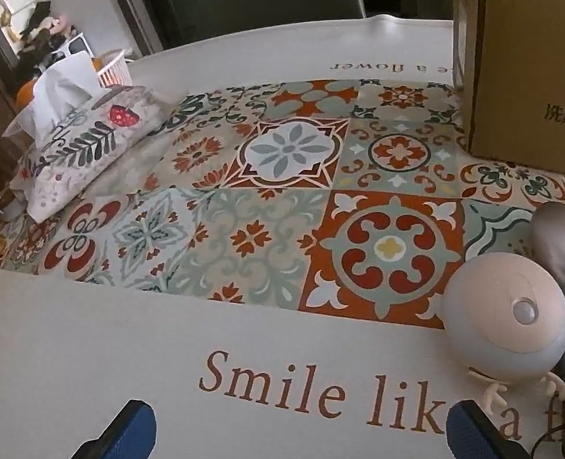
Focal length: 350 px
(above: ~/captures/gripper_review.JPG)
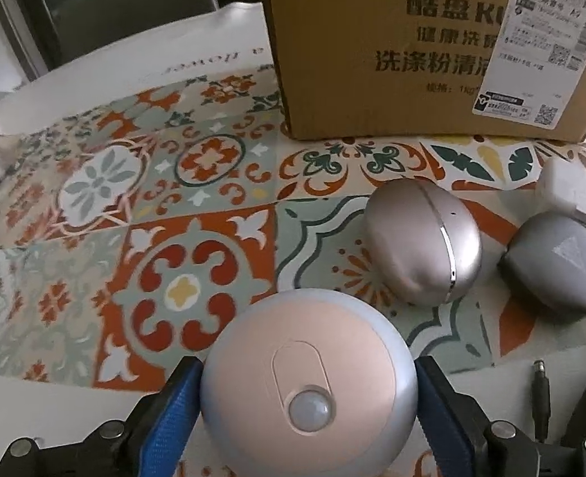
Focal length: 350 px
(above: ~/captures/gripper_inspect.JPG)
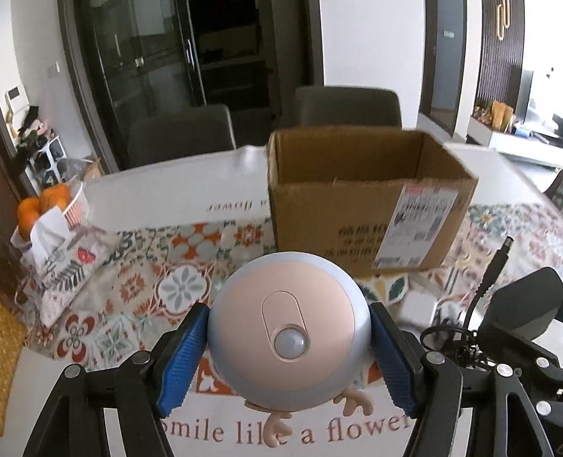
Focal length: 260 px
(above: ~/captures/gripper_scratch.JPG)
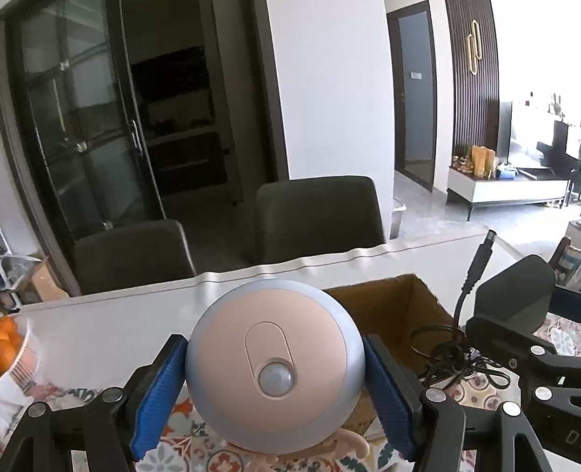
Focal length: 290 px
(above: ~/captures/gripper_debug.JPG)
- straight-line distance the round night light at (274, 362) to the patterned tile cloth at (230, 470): 12.6 in
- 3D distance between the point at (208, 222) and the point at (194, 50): 78.7 in
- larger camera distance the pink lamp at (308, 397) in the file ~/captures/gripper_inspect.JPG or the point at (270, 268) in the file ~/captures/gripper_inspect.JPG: the point at (270, 268) in the file ~/captures/gripper_inspect.JPG
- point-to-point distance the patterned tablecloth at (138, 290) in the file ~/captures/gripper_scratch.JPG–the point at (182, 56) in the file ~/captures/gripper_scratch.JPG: 59.5 in
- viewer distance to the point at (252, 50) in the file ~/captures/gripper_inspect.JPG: 13.6 in
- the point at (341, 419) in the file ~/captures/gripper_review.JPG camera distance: 6.0 in
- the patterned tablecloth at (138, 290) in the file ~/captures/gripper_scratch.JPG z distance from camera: 14.2 in
